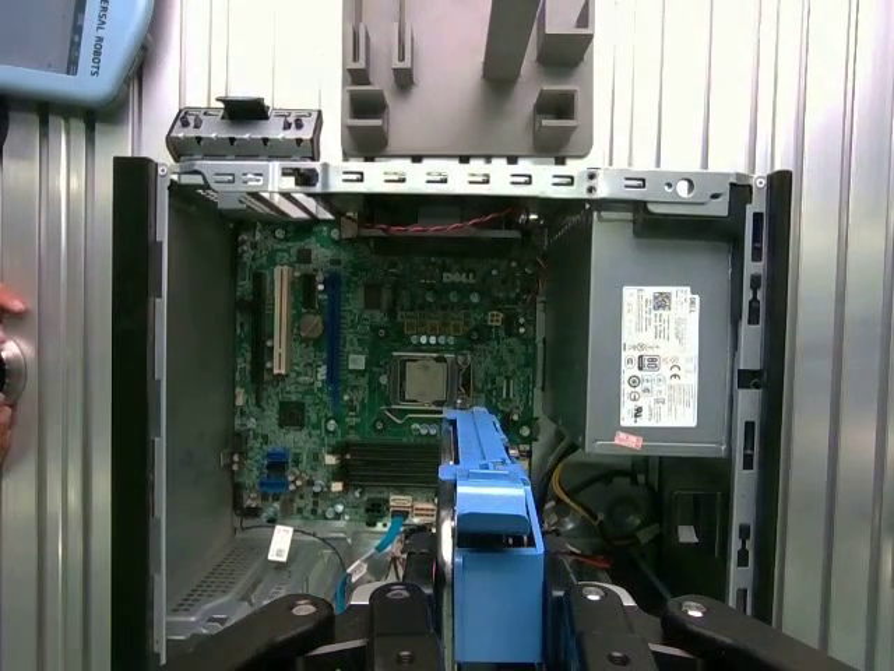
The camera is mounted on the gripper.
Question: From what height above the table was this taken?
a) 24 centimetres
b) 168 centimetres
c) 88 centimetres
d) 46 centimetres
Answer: d) 46 centimetres

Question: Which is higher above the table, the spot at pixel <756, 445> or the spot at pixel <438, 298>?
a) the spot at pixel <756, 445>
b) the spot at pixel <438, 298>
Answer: a) the spot at pixel <756, 445>

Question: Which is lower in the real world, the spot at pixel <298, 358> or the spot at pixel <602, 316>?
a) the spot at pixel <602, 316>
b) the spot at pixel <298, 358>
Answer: b) the spot at pixel <298, 358>

